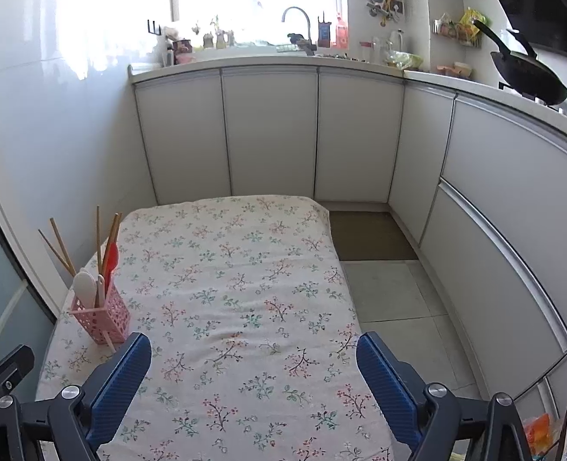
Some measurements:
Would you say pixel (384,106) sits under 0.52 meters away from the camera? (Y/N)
N
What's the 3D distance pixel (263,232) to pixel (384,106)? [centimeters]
around 87.4 centimeters
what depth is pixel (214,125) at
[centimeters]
around 110.4 centimeters
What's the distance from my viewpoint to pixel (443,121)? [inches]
around 31.1 inches
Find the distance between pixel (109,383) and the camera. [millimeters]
around 65 millimeters
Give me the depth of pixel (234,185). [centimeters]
around 127.3 centimeters
